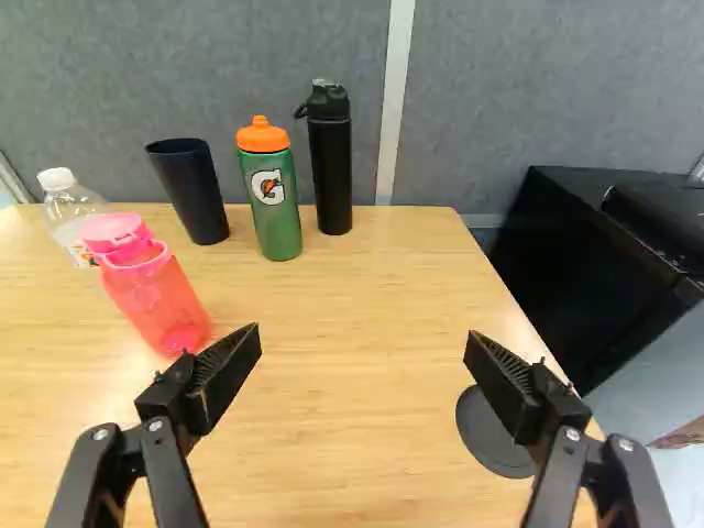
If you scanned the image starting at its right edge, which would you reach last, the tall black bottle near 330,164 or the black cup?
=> the black cup
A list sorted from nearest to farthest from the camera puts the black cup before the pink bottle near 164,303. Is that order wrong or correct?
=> wrong
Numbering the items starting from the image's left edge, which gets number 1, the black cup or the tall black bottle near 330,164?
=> the black cup
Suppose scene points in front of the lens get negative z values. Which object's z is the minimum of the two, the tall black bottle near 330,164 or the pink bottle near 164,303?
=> the tall black bottle
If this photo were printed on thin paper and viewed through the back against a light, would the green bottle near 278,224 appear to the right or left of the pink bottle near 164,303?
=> left
